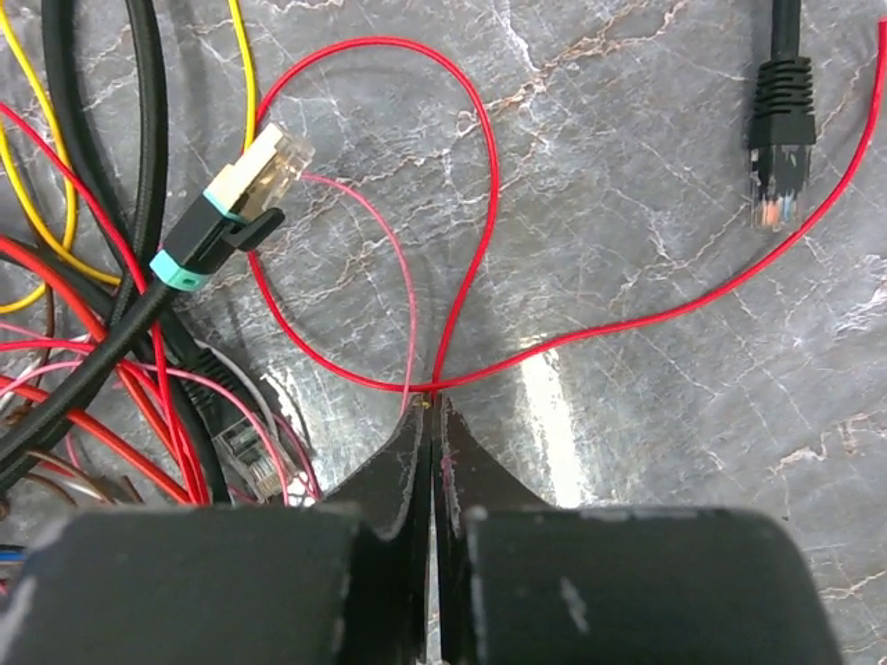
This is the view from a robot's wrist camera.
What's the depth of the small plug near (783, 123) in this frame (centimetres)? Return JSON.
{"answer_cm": 13.8}
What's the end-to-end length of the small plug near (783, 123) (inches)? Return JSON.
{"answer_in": 1.7}
